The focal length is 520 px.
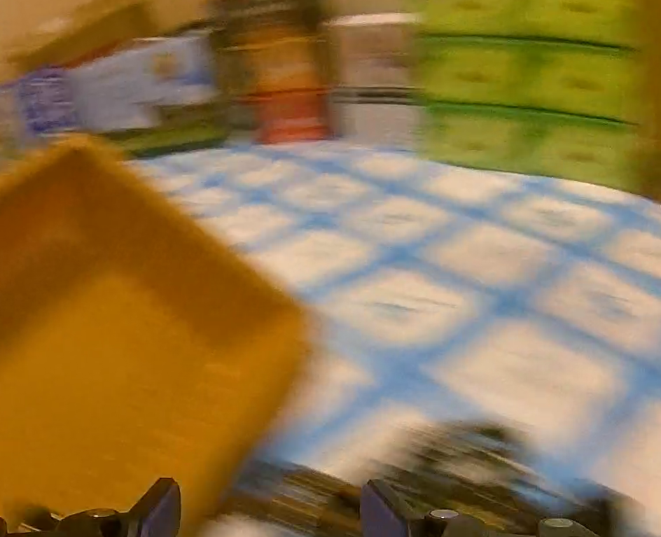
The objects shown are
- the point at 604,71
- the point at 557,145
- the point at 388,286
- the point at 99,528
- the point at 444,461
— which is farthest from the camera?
the point at 557,145

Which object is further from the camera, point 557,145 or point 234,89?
point 234,89

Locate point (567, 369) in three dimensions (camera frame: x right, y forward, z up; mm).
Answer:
(149, 297, -56)

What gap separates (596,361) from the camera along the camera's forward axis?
0.982 feet

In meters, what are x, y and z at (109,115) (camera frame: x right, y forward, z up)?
(-0.384, 0.855, 0.289)

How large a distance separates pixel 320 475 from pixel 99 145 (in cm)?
25.0

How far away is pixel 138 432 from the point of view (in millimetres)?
281

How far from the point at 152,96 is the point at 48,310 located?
2.078ft

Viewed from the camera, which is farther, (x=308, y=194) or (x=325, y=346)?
(x=308, y=194)

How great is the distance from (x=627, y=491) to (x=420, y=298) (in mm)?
207

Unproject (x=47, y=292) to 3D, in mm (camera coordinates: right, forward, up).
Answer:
(-181, 302, -10)

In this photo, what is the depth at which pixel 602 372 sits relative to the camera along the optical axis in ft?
0.951

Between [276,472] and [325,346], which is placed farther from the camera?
[325,346]

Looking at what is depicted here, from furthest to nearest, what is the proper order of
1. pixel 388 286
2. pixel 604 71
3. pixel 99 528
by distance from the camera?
pixel 604 71 → pixel 388 286 → pixel 99 528

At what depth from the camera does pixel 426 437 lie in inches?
10.44

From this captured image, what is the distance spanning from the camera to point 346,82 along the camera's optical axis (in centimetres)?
69.7

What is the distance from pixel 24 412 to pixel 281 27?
66.0 cm

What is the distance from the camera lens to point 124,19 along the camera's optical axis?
52.55 inches

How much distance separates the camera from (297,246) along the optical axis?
1.587 feet

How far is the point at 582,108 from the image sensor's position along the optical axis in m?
0.515

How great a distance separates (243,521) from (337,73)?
61.5 cm

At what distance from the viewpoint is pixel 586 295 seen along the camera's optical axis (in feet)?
1.189

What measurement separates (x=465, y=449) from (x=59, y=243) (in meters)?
0.287
